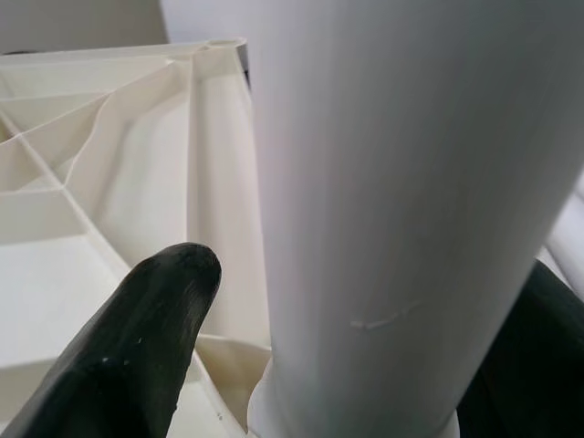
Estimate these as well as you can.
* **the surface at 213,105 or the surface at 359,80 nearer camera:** The surface at 359,80.
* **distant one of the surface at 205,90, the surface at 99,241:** The surface at 205,90.
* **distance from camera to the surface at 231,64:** 16.8 in.
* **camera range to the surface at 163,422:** 2.5 in.
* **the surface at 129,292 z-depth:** 2.7 in.
